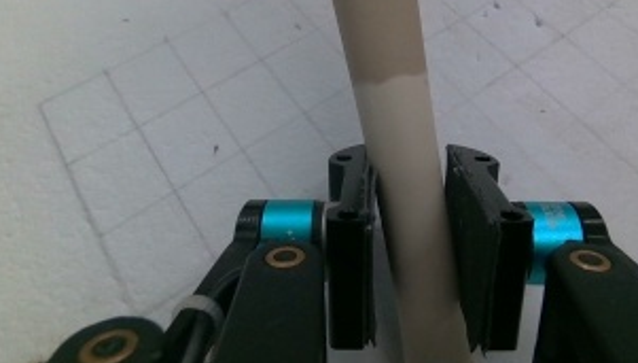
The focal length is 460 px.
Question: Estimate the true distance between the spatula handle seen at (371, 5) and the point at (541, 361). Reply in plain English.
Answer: Straight-line distance, the spatula handle seen at (371, 5) to the point at (541, 361): 0.065 meters.

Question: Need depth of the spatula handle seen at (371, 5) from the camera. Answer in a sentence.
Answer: The distance from the camera to the spatula handle seen at (371, 5) comes out to 0.078 meters.

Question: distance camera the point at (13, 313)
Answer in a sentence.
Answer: The point at (13, 313) sits 0.110 meters from the camera.

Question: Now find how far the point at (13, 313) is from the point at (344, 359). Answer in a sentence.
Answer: The estimated distance from the point at (13, 313) to the point at (344, 359) is 0.074 meters.

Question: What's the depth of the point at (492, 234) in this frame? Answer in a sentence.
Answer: The camera is separated from the point at (492, 234) by 0.067 meters.

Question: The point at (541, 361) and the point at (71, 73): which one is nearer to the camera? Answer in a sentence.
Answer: For the point at (541, 361) versus the point at (71, 73), closer to the camera is the point at (541, 361).

